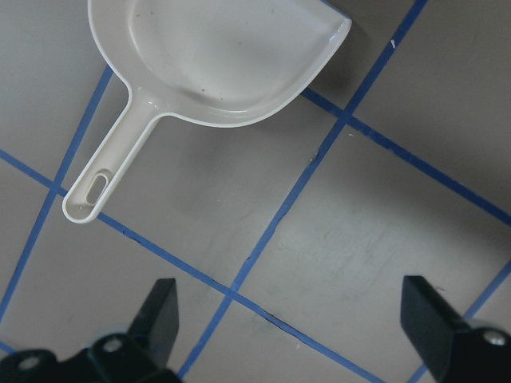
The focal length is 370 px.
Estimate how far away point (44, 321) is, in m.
0.471
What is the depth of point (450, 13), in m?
0.352
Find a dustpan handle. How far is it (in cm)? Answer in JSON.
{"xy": [104, 171], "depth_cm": 33.4}
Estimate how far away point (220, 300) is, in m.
0.441
